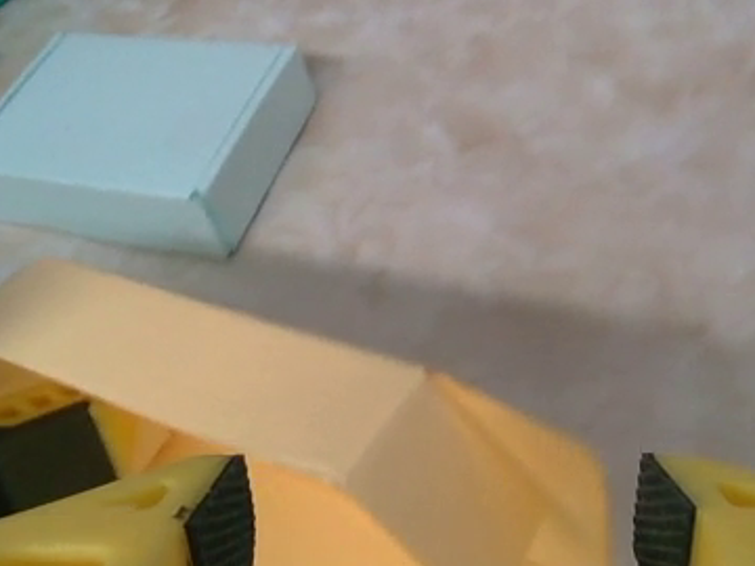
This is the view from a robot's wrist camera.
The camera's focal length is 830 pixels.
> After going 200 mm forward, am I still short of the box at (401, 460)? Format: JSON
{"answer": false}
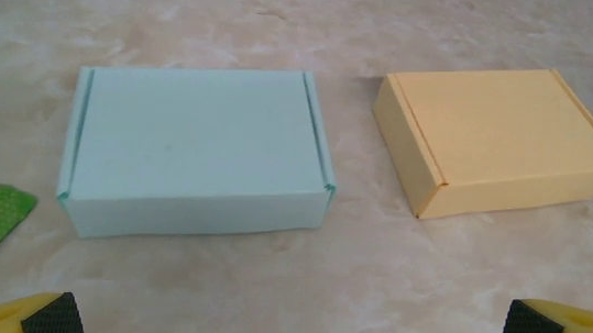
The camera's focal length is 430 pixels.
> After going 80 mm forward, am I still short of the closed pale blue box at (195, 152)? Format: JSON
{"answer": true}
